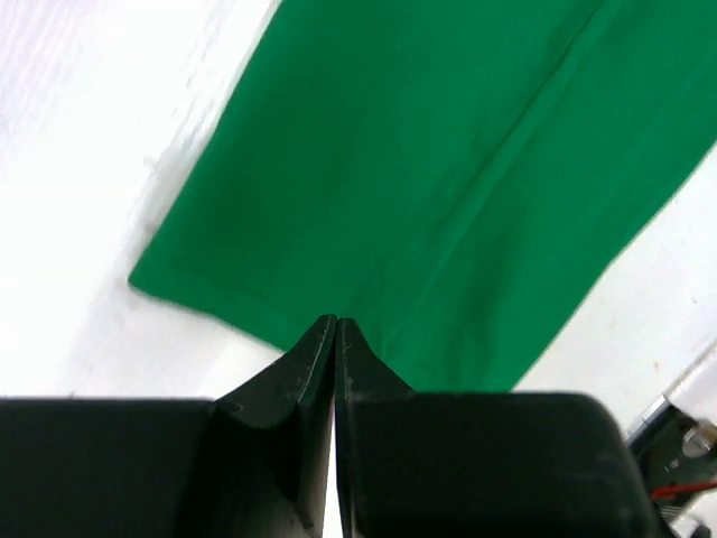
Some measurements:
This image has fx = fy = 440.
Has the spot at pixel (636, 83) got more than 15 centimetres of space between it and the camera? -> Yes
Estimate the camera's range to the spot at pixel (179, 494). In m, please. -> I'd say 0.030 metres.
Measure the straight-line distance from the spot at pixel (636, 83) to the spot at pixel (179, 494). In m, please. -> About 0.238 metres apart.
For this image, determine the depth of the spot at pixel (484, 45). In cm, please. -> Around 18.1 centimetres.
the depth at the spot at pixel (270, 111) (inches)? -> Depth: 6.8 inches.
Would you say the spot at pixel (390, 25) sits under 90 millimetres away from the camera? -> No
